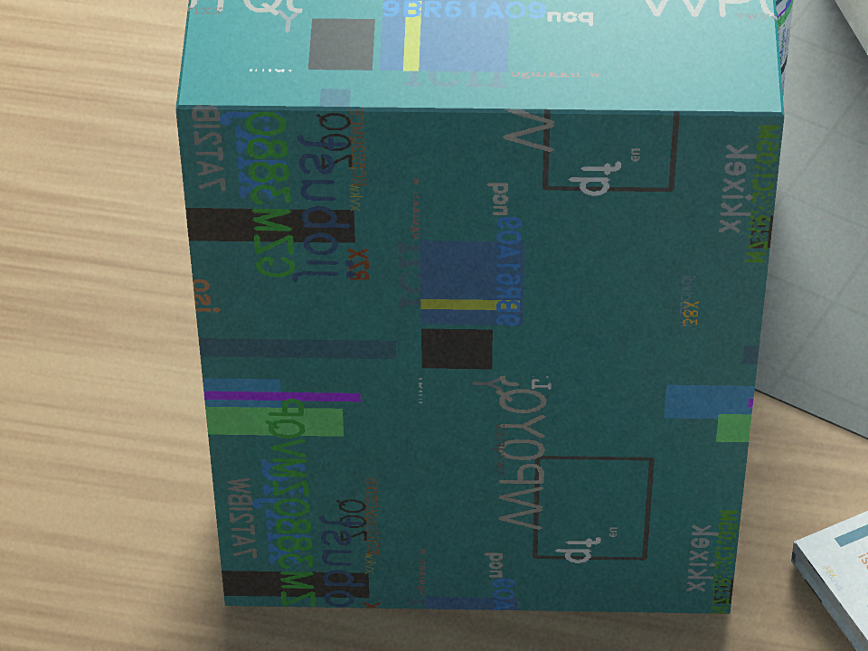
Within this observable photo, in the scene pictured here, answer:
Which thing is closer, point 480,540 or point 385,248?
point 385,248

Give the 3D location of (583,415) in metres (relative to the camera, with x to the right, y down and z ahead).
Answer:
(0.042, 0.025, 0.846)

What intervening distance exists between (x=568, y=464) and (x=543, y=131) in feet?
0.438

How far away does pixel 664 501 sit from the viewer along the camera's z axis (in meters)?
0.874

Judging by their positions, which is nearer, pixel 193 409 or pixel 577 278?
pixel 577 278

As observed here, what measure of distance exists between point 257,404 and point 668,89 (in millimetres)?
160

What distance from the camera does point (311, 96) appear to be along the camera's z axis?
2.504 feet

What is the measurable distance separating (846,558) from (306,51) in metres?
0.254

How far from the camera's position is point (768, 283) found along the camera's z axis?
100.6 centimetres

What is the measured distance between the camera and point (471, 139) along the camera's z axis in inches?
30.19

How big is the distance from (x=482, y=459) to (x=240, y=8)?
158 millimetres

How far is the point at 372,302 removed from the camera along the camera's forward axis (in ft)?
2.670

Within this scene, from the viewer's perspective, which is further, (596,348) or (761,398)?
(761,398)

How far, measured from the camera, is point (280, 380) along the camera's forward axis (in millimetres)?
839

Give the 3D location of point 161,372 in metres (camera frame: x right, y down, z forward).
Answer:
(-0.089, 0.015, 0.983)

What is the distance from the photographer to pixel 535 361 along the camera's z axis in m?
0.830

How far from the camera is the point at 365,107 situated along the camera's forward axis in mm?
760
